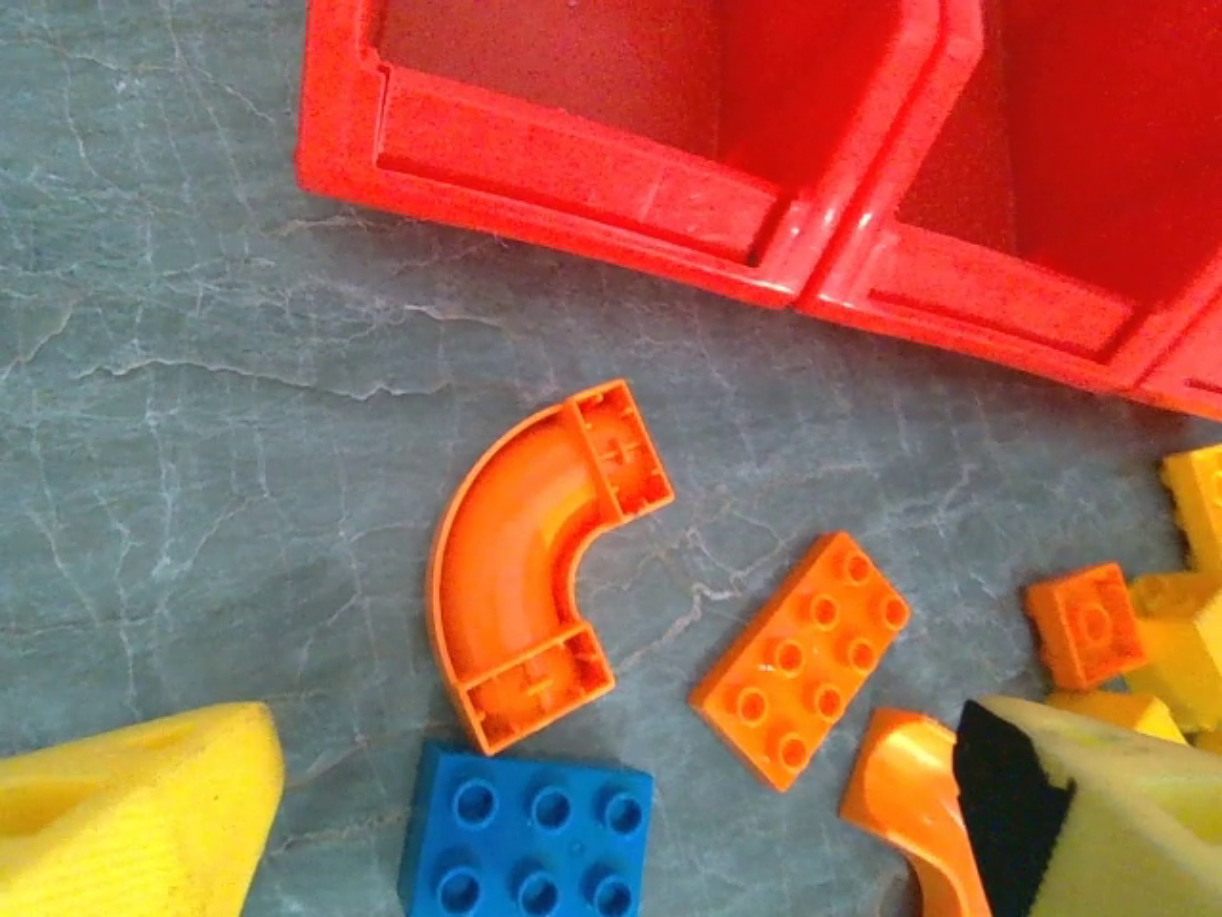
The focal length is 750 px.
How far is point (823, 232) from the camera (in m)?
0.176
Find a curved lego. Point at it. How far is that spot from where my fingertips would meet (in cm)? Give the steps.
Where the fingertips would meet: pixel (611, 738), depth ~ 9.4 cm
Curved lego: pixel (516, 564), depth ~ 16.9 cm
Forward = object depth - fingertip depth = 16.9 - 9.4 = 7.5 cm
Right of the fingertips ~ -2.0 cm
Down from the fingertips ~ -1.1 cm
Straight-line distance = sqrt(forward**2 + right**2 + down**2) = sqrt(7.5**2 + (-2.0)**2 + (-1.1)**2) = 7.8 cm
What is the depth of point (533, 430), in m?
0.178
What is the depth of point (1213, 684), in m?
0.223
